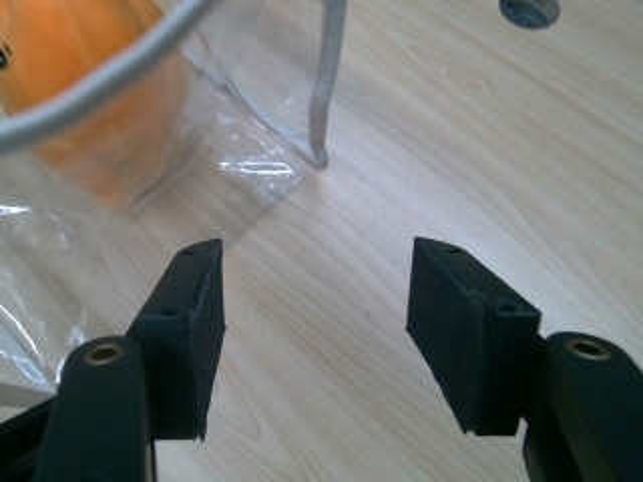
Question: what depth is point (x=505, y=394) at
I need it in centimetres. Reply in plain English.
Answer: Relative to the camera, point (x=505, y=394) sits at a depth of 7.7 cm.

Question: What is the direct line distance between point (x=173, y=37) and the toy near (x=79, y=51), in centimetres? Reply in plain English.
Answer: Point (x=173, y=37) and the toy near (x=79, y=51) are 12.8 cm apart.

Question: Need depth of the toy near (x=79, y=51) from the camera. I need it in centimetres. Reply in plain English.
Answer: Seen from the camera, the toy near (x=79, y=51) lies at a depth of 20.7 cm.

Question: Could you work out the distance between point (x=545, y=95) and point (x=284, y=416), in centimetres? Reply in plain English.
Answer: In the real scene, point (x=545, y=95) and point (x=284, y=416) are separated by 30.8 cm, point to point.

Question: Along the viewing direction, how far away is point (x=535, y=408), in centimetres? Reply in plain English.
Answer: The z-distance from the camera to point (x=535, y=408) is 7.3 cm.

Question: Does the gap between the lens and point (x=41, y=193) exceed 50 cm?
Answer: nope

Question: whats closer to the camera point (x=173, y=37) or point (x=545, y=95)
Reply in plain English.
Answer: Point (x=173, y=37) and point (x=545, y=95) differ in depth, and the closer of them is point (x=173, y=37).

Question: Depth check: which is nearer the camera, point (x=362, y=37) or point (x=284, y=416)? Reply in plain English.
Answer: Of point (x=362, y=37) and point (x=284, y=416), the lower depth value goes to point (x=284, y=416).

